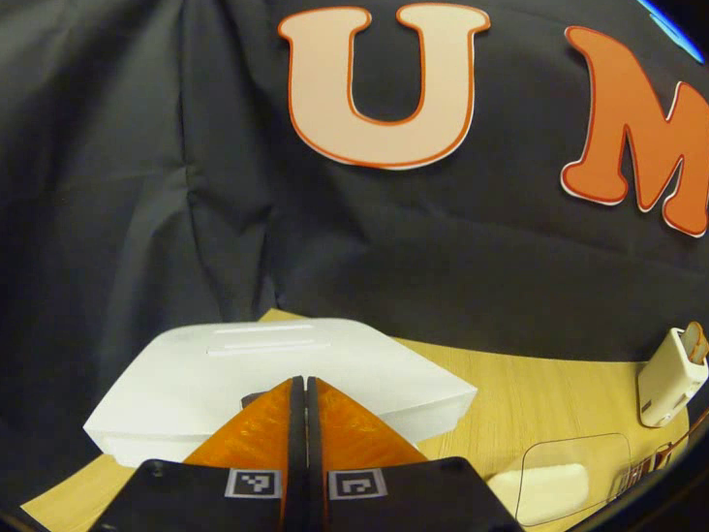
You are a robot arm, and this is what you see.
From the viewpoint of this photo, pixel (113, 43) is 30.7 centimetres away.
The camera sees the wooden table at (535, 399) at a depth of 45.1 centimetres.
Along the camera's viewing axis, pixel (428, 37) is 30.6 centimetres out.
